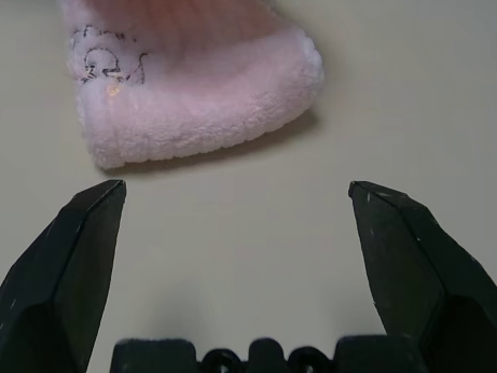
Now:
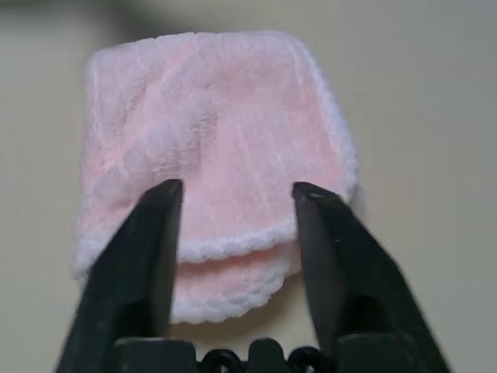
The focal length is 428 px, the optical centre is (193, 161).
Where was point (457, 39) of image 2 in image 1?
out of view
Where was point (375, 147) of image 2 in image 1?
[335, 37]
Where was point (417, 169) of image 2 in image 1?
[373, 55]
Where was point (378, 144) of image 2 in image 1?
[338, 35]
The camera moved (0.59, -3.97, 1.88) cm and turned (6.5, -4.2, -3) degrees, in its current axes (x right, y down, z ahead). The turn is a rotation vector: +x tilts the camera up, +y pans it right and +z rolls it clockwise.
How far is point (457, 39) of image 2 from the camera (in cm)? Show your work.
In image 1: out of view, so can't triangulate
Depth by eye ≈ 41.5 cm
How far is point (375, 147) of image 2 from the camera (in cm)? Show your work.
In image 1: (335, 37)
Lens distortion: small
Without the rotation = (335, 37) rotated by (-6.5, 4.2, 3) degrees = (372, 94)
Parallax in y = 94 - 147 = -53 px
Pixels from centre = 94 - 161 = -67 px
Depth = (focal length × move down - pixels from centre × move ahead) / parallax = (428 × (-3.97) - (-67) × 1.88) / (-53) = (-1699.16 - (-125.96)) / (-53) = -1573.2 / (-53) = 29.7 cm
